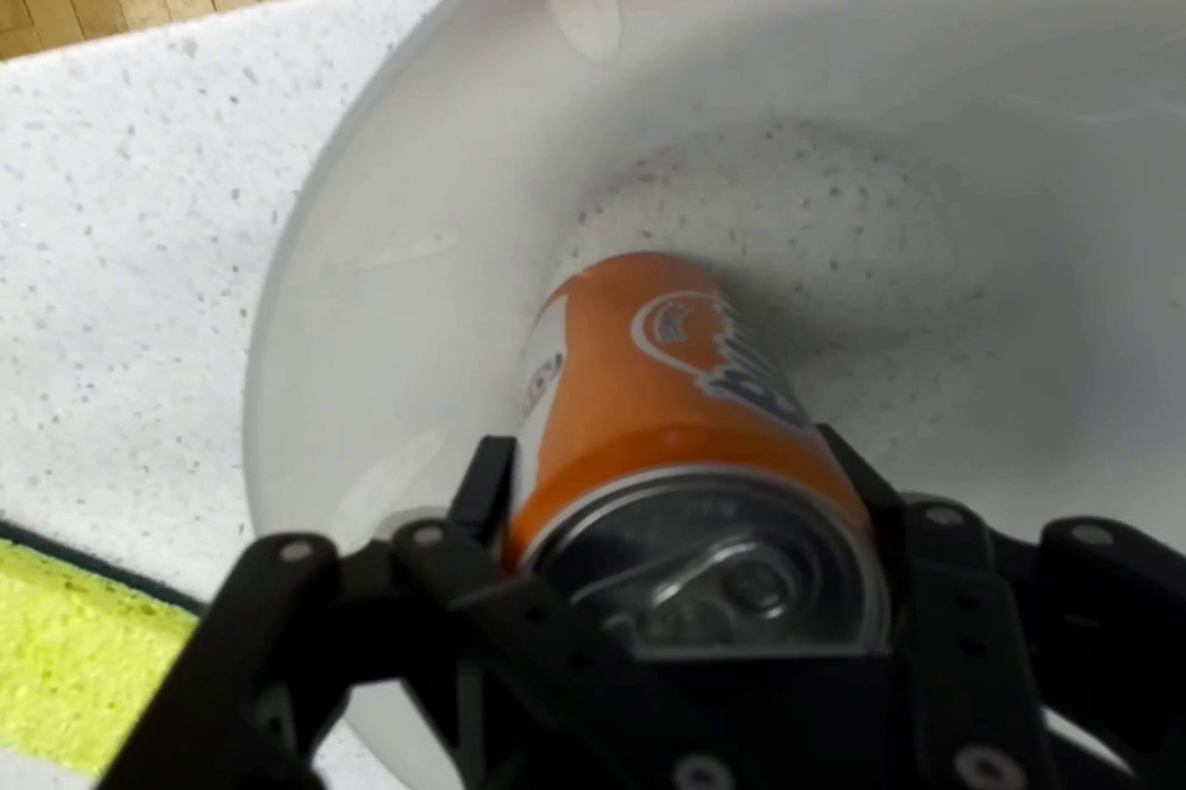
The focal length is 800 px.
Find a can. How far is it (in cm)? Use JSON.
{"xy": [694, 525], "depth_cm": 11.8}
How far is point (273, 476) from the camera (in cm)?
23.3
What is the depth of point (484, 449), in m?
0.158
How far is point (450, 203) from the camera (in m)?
0.197
